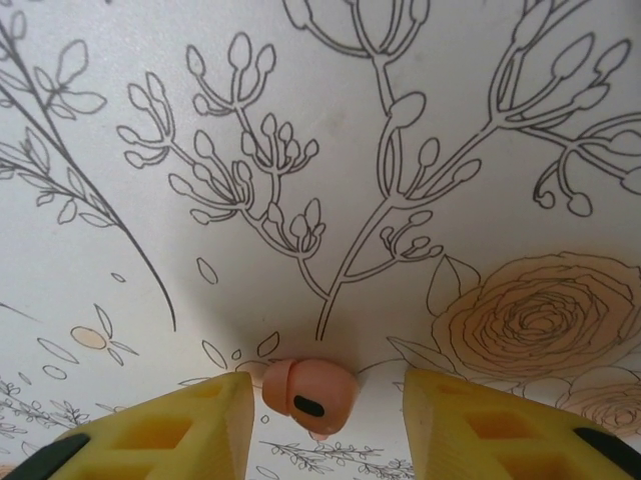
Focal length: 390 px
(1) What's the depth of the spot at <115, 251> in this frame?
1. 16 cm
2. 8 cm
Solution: 2.
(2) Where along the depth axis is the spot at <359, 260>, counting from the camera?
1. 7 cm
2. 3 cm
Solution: 1.
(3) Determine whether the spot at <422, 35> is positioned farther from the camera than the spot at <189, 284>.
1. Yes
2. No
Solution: 2.
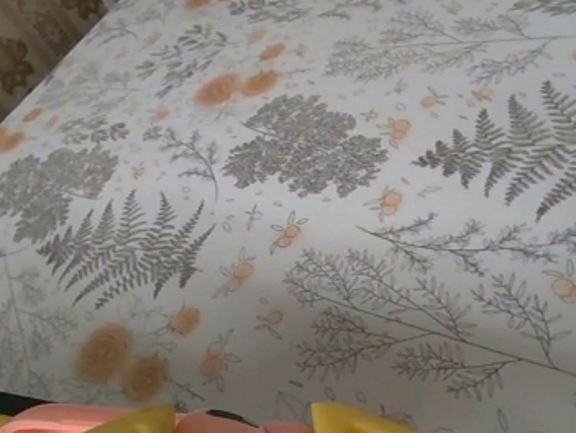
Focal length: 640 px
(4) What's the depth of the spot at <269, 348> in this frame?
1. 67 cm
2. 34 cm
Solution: 2.
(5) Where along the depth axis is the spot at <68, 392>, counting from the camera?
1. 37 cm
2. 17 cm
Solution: 1.
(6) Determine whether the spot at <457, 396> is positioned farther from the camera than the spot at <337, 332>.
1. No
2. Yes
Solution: 1.
